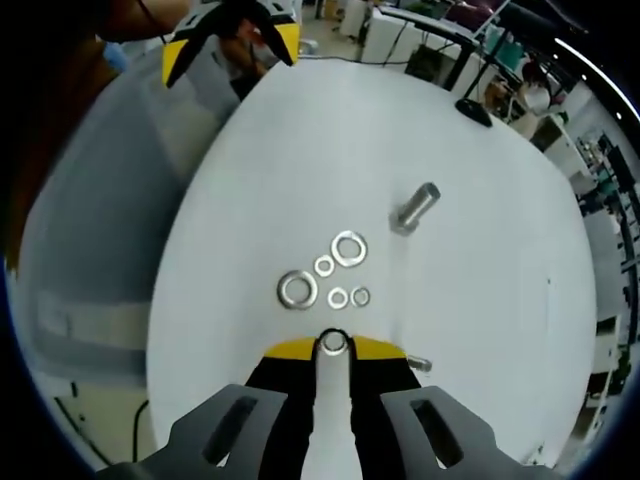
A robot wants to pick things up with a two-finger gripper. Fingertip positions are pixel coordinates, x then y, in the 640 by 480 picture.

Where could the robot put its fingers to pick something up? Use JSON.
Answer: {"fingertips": [[401, 193], [431, 223]]}

